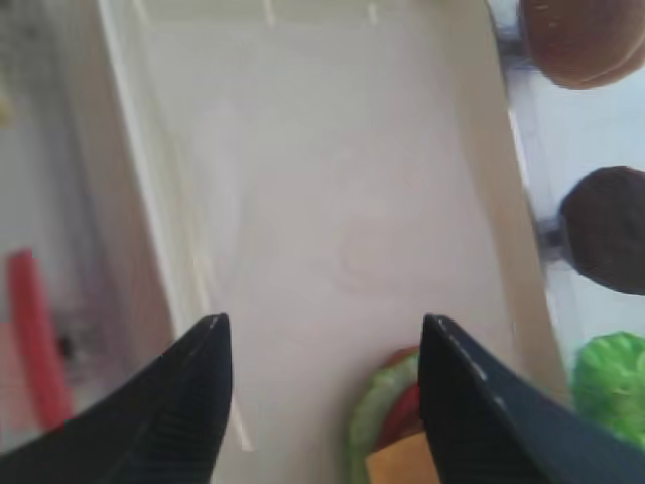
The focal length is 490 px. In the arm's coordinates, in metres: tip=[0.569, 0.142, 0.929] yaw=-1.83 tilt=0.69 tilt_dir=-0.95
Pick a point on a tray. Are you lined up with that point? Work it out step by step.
Tray: at (303, 202)
Going straight down, the gripper lands at: (190, 313)
Offset right in the image ≈ 0.064 m
Offset up in the image ≈ 0.060 m
Image right, in the arm's axes = (cos(yaw), sin(yaw)) = (cos(-1.83), sin(-1.83)) = (-0.256, -0.967)
Image up, in the arm's axes = (-sin(yaw), cos(yaw)) = (0.967, -0.256)
Move = offset right × image right + offset up × image up = 0.064 × (-0.256, -0.967) + 0.060 × (0.967, -0.256) = (0.042, -0.077) m
Target = tip + move = (0.569, 0.142) + (0.042, -0.077) = (0.611, 0.065) m
Length of the move = √(0.042² + (-0.077)²) = 0.088 m
Lined up (within 0.02 m)? 0.088 ≥ 0.02, so no
